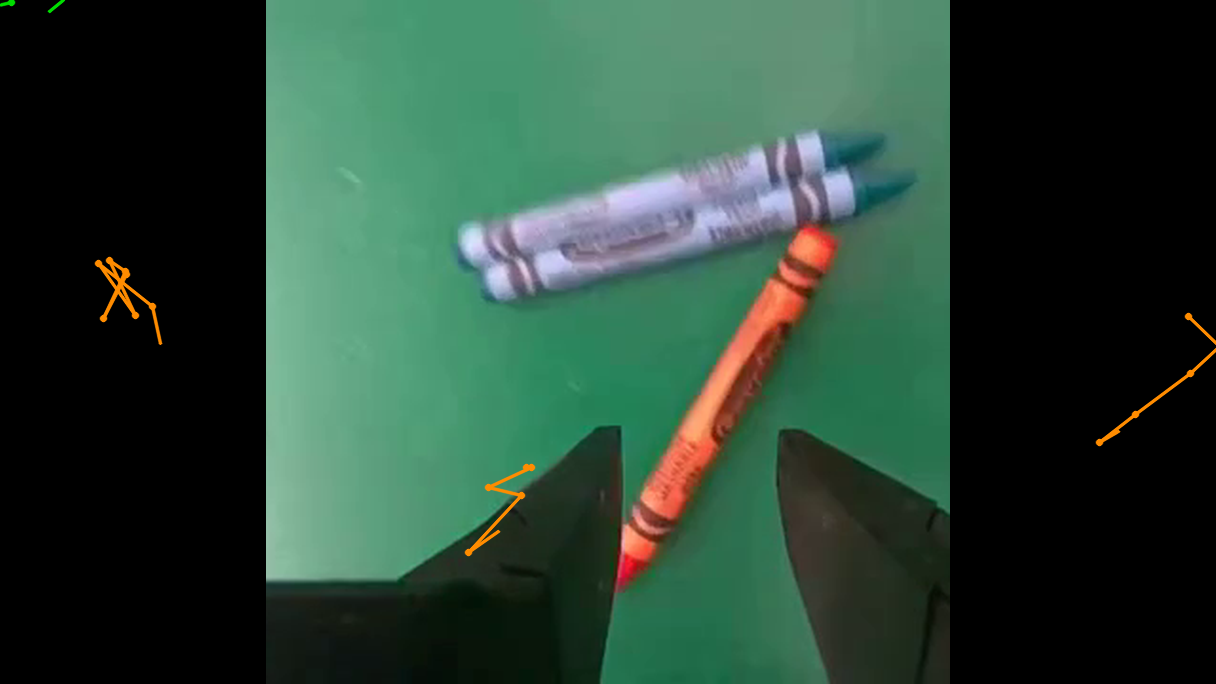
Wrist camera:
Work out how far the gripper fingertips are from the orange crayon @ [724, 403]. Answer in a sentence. The distance from the fingertips to the orange crayon @ [724, 403] is 20 mm.
